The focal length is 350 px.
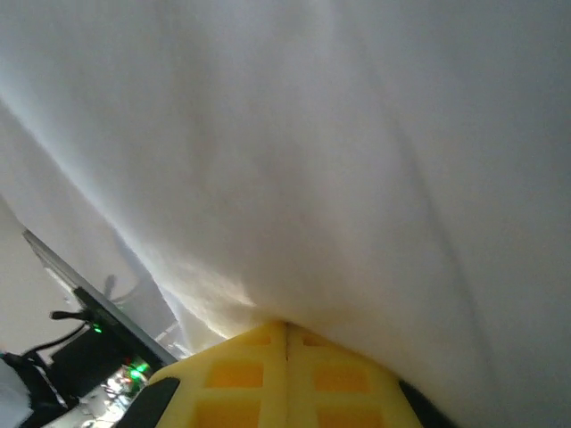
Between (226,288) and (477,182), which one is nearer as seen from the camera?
(477,182)

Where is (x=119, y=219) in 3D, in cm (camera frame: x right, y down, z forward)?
(-6.3, 0.2, 13.4)

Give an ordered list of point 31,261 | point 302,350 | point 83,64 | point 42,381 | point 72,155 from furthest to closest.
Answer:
point 31,261 → point 42,381 → point 72,155 → point 83,64 → point 302,350

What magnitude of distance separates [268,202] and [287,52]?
3.1 cm

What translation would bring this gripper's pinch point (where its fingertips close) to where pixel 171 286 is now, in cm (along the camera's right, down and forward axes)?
(-4.3, -0.7, 3.5)

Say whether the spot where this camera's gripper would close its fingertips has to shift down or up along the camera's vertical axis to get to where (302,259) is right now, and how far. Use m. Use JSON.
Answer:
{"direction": "up", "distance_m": 0.023}

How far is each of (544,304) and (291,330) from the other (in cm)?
5.1

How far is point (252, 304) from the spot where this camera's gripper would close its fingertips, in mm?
13

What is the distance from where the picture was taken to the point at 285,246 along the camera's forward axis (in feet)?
0.263

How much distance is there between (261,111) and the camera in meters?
0.066

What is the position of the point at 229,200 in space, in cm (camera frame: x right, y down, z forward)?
(-1.3, -0.3, 8.4)

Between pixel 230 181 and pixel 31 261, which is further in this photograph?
pixel 31 261

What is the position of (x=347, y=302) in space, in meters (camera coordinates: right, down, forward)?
(0.014, 0.019, 0.076)

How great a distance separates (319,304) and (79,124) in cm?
10.0

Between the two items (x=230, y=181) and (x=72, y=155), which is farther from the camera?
(x=72, y=155)

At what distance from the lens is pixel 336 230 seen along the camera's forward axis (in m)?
0.070

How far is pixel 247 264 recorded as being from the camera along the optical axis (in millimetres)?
91

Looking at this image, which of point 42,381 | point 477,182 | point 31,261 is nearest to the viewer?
point 477,182

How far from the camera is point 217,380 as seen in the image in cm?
6.9

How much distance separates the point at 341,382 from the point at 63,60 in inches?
4.60

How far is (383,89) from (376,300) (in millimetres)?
41

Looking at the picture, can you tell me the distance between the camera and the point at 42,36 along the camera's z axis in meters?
0.106

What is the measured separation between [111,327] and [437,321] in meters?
0.387

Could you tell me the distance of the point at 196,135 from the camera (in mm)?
81

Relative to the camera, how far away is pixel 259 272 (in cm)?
9.0

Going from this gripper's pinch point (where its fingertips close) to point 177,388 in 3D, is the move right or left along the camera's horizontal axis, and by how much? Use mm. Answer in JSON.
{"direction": "left", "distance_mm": 20}

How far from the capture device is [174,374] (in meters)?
0.065
